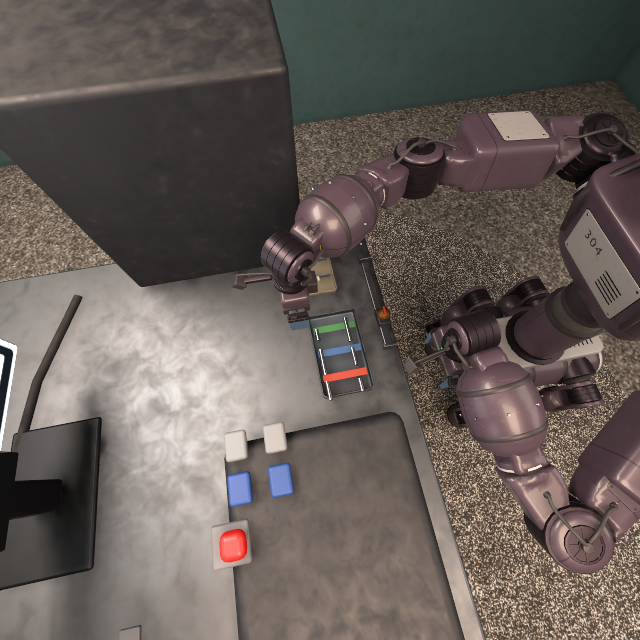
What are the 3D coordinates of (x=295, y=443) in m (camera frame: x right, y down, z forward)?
(-0.057, 0.287, 0.797)

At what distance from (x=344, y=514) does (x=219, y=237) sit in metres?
0.734

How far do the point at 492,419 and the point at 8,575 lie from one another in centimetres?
106.6

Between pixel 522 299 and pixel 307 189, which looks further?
pixel 307 189

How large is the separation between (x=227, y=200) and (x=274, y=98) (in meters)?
0.262

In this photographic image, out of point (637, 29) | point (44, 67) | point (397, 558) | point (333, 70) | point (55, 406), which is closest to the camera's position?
point (44, 67)

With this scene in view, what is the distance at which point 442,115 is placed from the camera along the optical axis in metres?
2.497

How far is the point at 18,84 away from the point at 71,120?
0.082m

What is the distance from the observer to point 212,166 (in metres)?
0.708

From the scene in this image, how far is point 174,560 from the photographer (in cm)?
78.0

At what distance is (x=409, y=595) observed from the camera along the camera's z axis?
0.682 meters

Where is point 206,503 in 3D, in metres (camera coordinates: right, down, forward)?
(-0.273, 0.441, 0.825)

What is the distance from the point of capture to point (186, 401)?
92.1cm

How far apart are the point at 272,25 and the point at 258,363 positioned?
2.428ft

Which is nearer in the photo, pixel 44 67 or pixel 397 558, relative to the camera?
pixel 44 67

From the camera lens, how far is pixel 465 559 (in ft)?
4.682

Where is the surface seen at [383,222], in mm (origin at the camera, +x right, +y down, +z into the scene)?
(392, -602, 2119)

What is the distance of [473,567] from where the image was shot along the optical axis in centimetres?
141.6

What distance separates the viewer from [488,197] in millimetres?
2191

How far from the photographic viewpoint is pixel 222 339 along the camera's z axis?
99.1cm

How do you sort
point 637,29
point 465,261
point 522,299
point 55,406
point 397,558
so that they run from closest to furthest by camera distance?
point 397,558 → point 55,406 → point 522,299 → point 465,261 → point 637,29

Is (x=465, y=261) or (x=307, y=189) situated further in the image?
(x=307, y=189)

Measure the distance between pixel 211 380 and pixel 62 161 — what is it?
1.909ft
